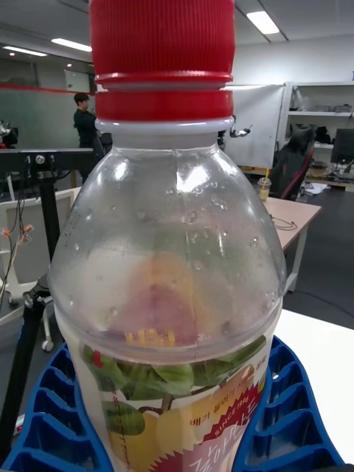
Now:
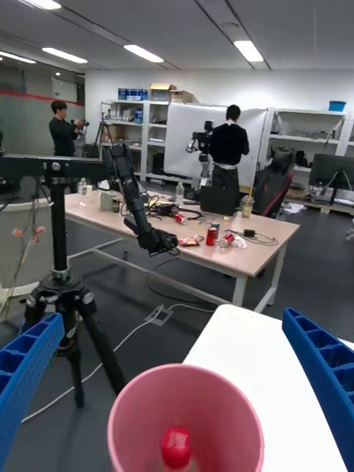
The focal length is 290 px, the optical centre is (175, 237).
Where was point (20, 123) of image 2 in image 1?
[35, 118]
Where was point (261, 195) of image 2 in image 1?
[279, 177]
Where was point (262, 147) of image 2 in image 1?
[280, 126]
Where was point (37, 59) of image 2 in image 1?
[47, 51]
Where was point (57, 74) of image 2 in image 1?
[69, 65]
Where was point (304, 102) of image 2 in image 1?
[326, 73]
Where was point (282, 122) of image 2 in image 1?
[301, 97]
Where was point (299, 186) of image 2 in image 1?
[321, 165]
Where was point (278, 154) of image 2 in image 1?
[296, 132]
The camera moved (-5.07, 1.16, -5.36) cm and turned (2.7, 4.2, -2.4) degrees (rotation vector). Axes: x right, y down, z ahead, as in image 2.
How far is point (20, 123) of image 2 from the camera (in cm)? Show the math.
Match in image 1: (35, 118)
Lens distortion: small
Without the rotation = (35, 118) rotated by (-2.7, -4.2, 2.4) degrees = (16, 123)
Disparity in x = 16 - 20 = -4 px, too small to triangulate
Estimated depth ~ 680.8 cm
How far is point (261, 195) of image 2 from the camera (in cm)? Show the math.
Match in image 1: (279, 177)
Lens distortion: small
Without the rotation = (279, 177) rotated by (-2.7, -4.2, 2.4) degrees = (257, 196)
Disparity in x = 257 - 261 = -4 px, too small to triangulate
Estimated depth ~ 301.8 cm
